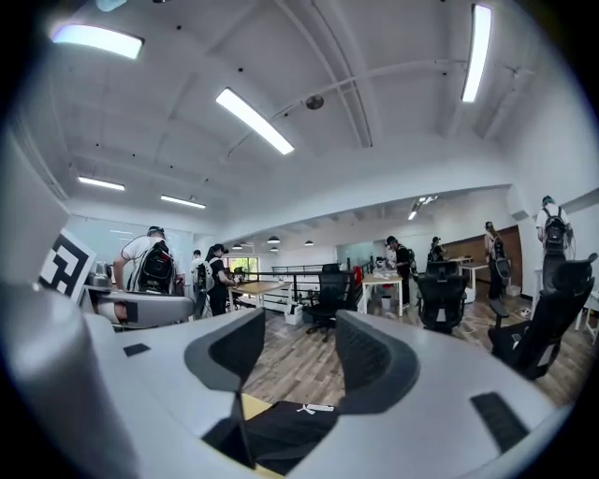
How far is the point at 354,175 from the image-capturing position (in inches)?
104.99

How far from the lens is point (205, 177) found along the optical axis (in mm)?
3476

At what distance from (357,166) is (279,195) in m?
2.054

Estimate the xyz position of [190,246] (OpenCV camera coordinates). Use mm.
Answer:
(-3763, 201, 4036)

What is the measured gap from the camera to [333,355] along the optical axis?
1.550 metres

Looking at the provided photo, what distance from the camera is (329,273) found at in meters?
2.552

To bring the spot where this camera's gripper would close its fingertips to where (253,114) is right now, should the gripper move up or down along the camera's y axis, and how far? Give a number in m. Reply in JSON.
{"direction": "up", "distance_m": 1.486}

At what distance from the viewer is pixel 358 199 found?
2587 millimetres

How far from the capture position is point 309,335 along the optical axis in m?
2.152

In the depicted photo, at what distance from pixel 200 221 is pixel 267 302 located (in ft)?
12.002

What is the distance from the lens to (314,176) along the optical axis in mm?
3150

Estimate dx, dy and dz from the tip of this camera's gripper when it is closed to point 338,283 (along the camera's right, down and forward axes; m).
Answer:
(0.652, 0.720, 2.304)

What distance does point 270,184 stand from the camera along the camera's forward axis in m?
3.860

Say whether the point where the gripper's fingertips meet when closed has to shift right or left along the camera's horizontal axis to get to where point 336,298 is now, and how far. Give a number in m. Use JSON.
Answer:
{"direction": "right", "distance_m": 0.610}

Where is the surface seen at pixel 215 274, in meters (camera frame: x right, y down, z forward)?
(-1.310, 0.517, 1.919)

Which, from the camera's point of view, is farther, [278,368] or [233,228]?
[233,228]

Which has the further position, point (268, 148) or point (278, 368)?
point (268, 148)

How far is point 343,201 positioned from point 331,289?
5.679 ft

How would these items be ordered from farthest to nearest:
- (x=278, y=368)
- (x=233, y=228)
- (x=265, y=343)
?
(x=233, y=228), (x=265, y=343), (x=278, y=368)

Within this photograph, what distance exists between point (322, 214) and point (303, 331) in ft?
7.674

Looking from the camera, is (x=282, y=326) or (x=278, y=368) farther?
(x=282, y=326)

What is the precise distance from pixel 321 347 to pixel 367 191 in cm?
280.2

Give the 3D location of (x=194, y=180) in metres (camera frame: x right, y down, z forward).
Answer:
(-3.234, -1.817, 3.437)

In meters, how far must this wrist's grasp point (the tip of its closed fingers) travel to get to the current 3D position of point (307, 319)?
2.997

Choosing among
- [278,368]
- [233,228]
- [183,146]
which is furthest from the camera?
[233,228]

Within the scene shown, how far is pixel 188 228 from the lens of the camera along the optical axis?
4.024 meters

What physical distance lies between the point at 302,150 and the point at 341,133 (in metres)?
0.933
